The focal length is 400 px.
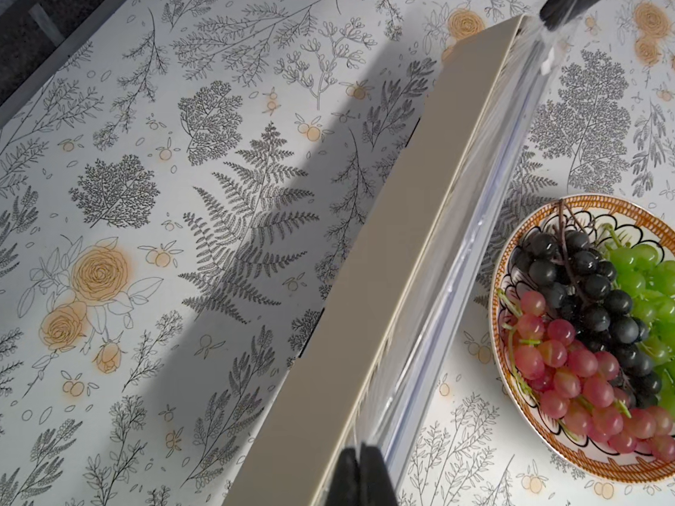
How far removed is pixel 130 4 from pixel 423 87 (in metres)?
0.27

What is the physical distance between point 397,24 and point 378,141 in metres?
0.12

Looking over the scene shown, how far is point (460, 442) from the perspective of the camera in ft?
1.01

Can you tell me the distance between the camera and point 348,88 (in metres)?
0.36

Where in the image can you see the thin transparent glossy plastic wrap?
[469, 241]

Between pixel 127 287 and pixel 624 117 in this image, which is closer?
pixel 127 287

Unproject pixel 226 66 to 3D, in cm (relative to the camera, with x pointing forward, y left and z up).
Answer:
(35.4, 9.7, 15.5)

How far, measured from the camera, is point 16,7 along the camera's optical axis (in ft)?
1.04

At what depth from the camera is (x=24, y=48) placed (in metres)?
0.34

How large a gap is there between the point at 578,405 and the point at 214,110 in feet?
1.18

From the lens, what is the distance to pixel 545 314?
0.31 metres

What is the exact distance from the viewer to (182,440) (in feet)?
0.95

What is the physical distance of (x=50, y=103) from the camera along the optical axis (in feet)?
1.08

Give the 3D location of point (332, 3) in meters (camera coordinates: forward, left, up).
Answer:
(0.380, 0.003, 0.227)

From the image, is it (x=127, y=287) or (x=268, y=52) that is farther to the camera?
(x=268, y=52)

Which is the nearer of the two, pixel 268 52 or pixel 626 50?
pixel 268 52

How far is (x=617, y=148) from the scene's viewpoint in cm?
37.9

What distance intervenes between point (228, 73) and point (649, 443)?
432 millimetres
